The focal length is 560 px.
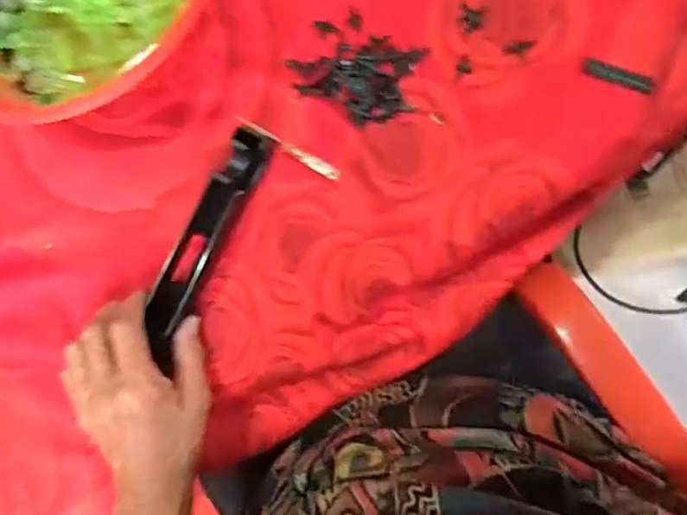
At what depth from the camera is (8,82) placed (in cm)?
37.8

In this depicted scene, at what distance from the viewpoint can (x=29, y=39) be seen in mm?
387

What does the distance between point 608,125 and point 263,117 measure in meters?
0.232

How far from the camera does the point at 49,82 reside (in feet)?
1.204

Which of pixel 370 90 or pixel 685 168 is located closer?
pixel 370 90

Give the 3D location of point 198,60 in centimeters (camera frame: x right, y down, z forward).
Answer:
(-10.5, -14.3, 40.7)

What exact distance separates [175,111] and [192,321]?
5.92 inches

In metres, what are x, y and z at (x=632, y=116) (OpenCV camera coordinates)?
(0.187, -0.091, 0.366)

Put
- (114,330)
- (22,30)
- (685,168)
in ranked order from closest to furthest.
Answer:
(114,330), (22,30), (685,168)

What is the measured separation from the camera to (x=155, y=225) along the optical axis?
1.309 ft

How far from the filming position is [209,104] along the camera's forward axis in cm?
40.6

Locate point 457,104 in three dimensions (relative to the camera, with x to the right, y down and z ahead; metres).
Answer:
(0.077, -0.103, 0.381)

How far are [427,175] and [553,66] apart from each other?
0.364 ft

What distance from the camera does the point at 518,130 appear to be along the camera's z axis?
0.375 metres

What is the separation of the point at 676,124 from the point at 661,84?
0.028 meters

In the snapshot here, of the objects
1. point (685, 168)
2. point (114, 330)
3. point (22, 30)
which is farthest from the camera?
point (685, 168)

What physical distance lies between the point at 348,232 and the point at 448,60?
5.31 inches

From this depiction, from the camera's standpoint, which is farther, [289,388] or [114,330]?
[289,388]

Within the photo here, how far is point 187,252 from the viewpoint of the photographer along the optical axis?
39.1cm

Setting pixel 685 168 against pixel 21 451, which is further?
pixel 685 168

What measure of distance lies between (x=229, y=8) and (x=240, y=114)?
80mm

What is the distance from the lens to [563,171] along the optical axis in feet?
1.222

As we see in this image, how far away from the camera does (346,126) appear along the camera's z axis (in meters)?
0.391
